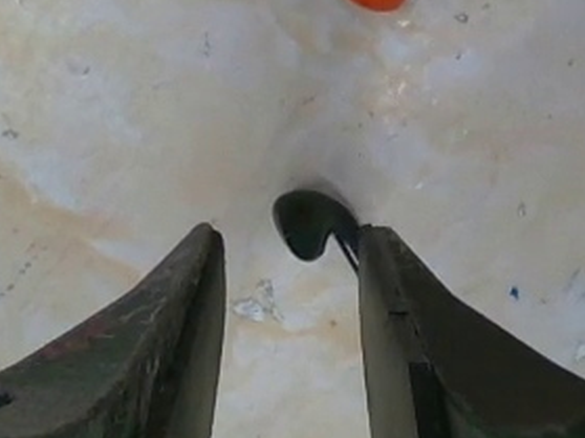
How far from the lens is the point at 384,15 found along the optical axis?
0.169 metres

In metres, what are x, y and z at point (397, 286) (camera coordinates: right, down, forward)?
(0.014, 0.009, 0.112)

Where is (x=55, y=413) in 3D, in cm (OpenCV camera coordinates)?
(-2.0, 1.6, 7.0)

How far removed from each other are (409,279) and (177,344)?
0.035 metres

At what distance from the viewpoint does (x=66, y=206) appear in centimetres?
18.6

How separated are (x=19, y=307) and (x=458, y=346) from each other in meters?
0.134

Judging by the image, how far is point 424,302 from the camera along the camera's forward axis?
0.345ft

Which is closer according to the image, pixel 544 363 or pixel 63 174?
pixel 544 363

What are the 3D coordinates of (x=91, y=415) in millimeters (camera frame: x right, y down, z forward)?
(-16, 16, 68)

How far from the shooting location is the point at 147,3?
0.166 meters

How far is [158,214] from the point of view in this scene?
0.187 meters

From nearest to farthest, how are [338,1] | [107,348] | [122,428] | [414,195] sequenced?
[122,428] → [107,348] → [338,1] → [414,195]

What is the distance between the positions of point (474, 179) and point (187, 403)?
0.345ft

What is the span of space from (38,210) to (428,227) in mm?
88

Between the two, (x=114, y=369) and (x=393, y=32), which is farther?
(x=393, y=32)

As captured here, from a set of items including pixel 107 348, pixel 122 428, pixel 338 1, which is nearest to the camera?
pixel 122 428

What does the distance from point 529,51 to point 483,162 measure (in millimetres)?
27

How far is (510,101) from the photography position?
17.8 cm

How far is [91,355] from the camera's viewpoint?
3.52 inches

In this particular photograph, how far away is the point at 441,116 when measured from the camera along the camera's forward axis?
0.588ft

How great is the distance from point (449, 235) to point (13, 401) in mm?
134

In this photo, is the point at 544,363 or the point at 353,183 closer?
the point at 544,363

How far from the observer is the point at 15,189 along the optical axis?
183 millimetres
